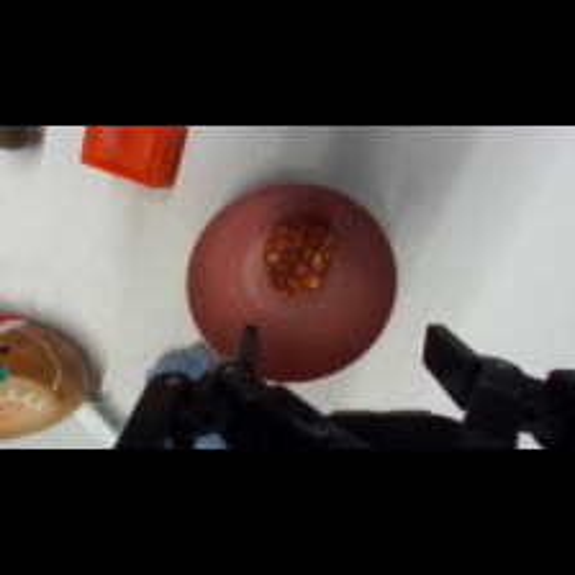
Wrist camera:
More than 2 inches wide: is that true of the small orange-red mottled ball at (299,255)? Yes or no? yes
